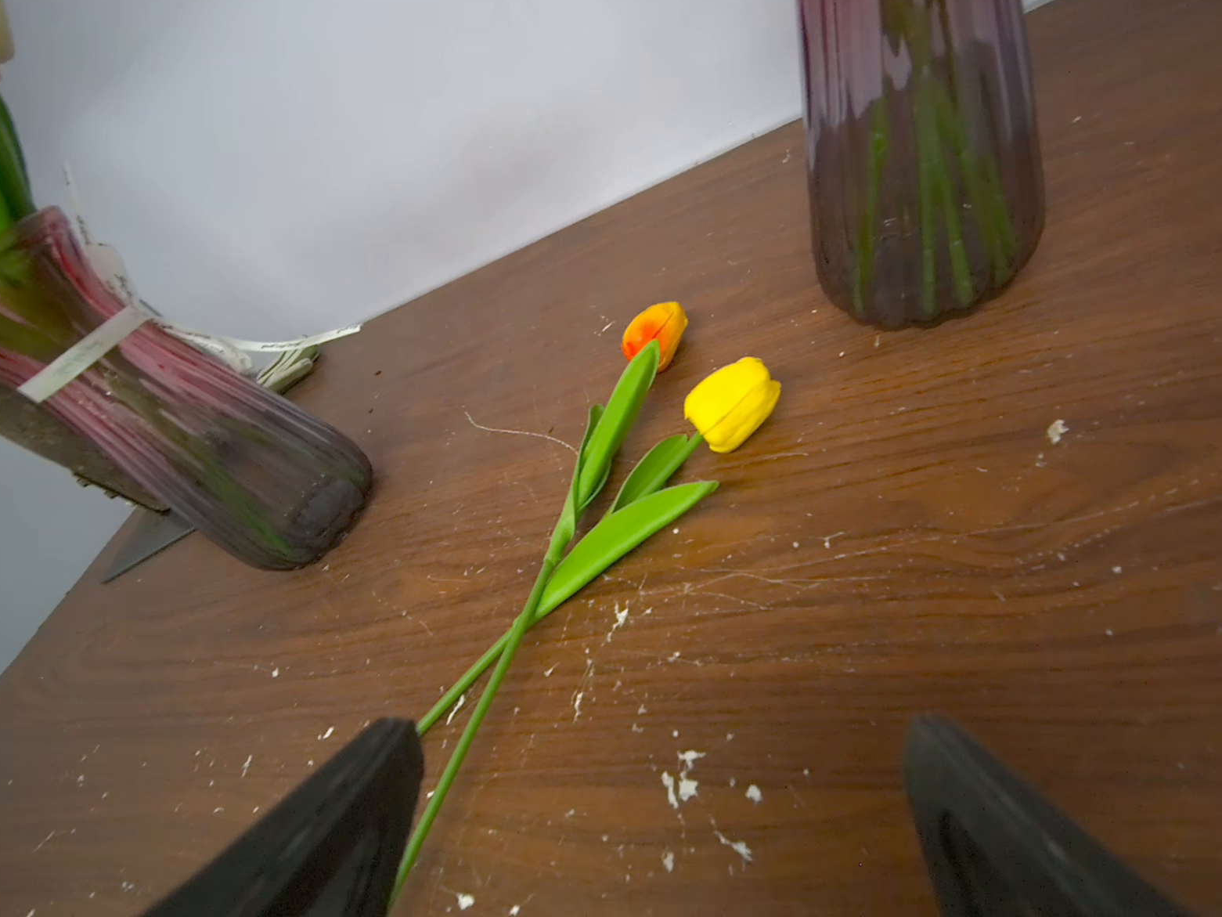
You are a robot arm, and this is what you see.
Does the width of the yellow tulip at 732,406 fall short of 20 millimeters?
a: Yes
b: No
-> b: No
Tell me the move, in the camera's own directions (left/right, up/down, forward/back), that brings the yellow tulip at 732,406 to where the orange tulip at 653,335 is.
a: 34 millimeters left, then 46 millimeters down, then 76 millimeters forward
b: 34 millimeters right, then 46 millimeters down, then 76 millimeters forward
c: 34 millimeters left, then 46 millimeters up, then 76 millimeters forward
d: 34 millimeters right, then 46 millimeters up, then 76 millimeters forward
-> c: 34 millimeters left, then 46 millimeters up, then 76 millimeters forward
